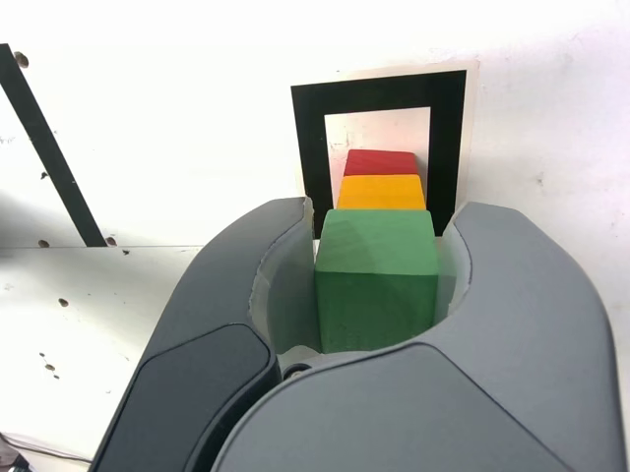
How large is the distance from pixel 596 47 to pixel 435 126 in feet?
0.274

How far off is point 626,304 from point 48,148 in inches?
16.61

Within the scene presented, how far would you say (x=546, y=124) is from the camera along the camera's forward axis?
0.214 meters

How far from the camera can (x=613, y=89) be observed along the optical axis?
0.658 feet

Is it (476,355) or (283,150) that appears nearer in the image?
(476,355)

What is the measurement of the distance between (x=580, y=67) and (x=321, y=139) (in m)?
0.142

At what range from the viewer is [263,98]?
229 millimetres

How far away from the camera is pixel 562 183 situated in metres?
0.230

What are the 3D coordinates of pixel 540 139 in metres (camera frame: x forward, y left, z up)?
(0.219, -0.131, 0.056)

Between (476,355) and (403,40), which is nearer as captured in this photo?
(476,355)

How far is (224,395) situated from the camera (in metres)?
0.063

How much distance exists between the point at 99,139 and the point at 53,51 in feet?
0.182

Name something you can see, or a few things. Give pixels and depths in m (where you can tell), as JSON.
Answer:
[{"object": "yellow cube", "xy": [382, 193], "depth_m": 0.185}, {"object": "red cube", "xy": [382, 163], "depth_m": 0.220}, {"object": "green cube", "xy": [378, 276]}]

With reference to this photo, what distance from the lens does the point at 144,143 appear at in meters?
0.255

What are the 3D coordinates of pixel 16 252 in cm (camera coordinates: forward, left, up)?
(32.8, 25.5, -1.3)

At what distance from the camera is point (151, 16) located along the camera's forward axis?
21.3 centimetres

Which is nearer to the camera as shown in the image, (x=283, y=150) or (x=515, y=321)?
(x=515, y=321)

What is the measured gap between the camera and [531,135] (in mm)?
218
